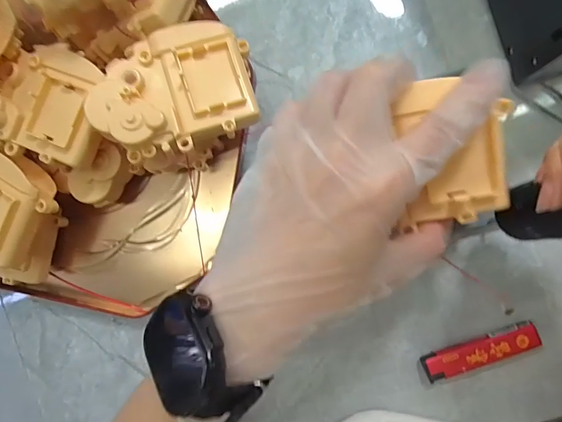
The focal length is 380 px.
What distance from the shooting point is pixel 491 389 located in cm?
27.2

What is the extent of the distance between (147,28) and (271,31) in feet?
0.311

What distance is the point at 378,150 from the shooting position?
15.7cm

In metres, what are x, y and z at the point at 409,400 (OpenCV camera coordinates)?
(0.094, 0.138, 0.278)

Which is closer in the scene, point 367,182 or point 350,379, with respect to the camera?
point 367,182

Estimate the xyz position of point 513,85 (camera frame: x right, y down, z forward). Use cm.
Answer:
(16.1, -8.7, 26.3)

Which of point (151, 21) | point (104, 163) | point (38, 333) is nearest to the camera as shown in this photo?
point (151, 21)

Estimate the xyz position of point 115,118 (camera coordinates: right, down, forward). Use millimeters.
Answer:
(-96, -54, 221)

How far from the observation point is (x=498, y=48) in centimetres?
26.6

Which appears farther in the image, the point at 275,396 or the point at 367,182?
the point at 275,396

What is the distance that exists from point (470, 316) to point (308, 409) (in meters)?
0.138

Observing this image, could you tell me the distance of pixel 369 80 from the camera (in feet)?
0.525

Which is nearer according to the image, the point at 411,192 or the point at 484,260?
the point at 411,192

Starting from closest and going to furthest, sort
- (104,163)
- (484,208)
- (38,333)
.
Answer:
(484,208) < (104,163) < (38,333)

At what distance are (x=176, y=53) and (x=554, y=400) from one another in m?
0.342

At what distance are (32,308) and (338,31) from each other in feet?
1.080

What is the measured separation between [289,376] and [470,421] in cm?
13.2

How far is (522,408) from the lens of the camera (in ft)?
0.882

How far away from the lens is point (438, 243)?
0.192 metres

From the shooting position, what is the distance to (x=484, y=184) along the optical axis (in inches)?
7.36

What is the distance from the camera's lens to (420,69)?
0.277 meters

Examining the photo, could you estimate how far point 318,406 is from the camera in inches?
11.31

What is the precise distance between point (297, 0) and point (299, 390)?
0.967 feet
